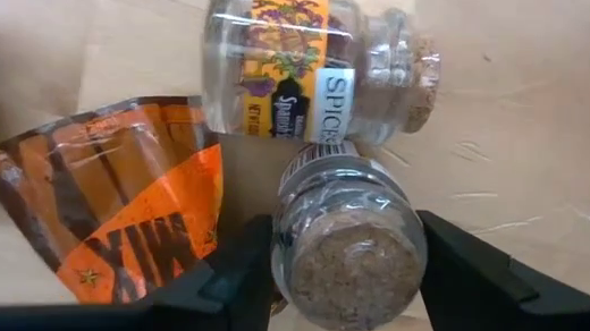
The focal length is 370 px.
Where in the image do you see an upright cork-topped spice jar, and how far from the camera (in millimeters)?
[348, 248], 80 millimeters

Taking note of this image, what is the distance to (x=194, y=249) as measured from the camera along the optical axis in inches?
4.21

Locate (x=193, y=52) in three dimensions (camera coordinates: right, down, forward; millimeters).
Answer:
(-33, -37, 124)

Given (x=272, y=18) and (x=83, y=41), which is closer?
(x=272, y=18)

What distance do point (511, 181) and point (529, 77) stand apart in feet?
0.130

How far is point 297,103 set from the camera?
0.090 m

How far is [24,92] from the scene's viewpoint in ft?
0.417

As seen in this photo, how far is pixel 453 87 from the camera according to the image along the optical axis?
12.8 cm

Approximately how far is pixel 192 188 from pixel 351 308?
0.057m

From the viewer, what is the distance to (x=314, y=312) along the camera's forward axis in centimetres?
8.4

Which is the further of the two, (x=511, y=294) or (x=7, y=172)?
(x=7, y=172)

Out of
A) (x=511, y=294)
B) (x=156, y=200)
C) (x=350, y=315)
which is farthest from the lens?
(x=156, y=200)

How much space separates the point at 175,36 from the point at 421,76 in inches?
3.15

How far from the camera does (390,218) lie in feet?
0.265

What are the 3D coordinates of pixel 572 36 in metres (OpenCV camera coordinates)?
(0.098, -0.045, 0.123)

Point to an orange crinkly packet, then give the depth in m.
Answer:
(112, 210), 0.109 m

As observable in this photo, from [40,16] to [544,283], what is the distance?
6.01 inches

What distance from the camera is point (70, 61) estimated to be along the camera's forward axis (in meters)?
0.125

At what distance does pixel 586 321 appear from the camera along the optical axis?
4.3 cm
